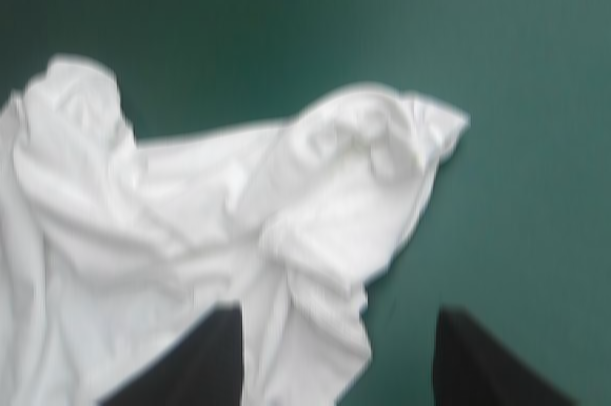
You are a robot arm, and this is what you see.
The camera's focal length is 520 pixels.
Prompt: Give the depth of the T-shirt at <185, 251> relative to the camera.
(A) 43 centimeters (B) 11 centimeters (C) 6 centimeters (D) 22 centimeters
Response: A

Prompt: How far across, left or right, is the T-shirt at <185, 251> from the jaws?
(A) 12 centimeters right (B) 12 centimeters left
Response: B

